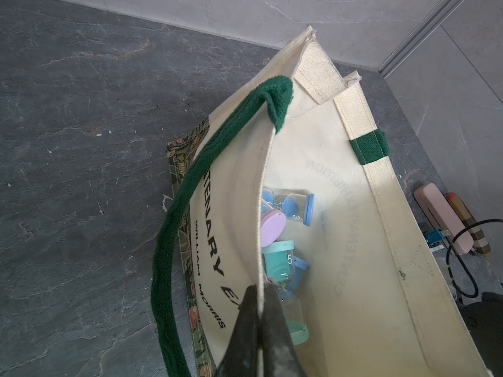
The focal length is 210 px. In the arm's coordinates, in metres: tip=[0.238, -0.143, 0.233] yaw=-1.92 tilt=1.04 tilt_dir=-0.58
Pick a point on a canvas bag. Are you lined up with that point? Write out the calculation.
Canvas bag: at (382, 318)
Where the gripper would land, going straight down: (197, 309)
Gap right in the image ≈ 0.171 m
Gap up in the image ≈ -0.009 m
Image right, in the arm's axes = (cos(yaw), sin(yaw)) = (cos(-1.92), sin(-1.92)) = (-0.342, -0.940)
Image up, in the arm's axes = (-sin(yaw), cos(yaw)) = (0.940, -0.342)
Move = gap right × image right + gap up × image up = 0.171 × (-0.342, -0.940) + (-0.009) × (0.940, -0.342) = (-0.067, -0.158) m
New position = tip + move = (0.238, -0.143) + (-0.067, -0.158) = (0.171, -0.301) m
Distance to move = √((-0.067)² + (-0.158)²) = 0.172 m
Lined up (within 0.02 m)? 0.172 ≥ 0.02, so no
